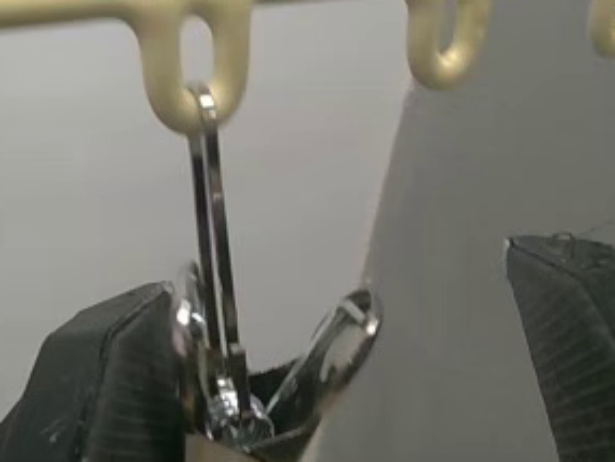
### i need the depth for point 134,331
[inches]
about 3.4 in

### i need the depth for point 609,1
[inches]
about 4.8 in

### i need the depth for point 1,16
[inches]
about 3.0 in

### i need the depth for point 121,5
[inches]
about 3.1 in

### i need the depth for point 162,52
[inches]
about 3.2 in

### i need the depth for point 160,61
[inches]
about 3.2 in

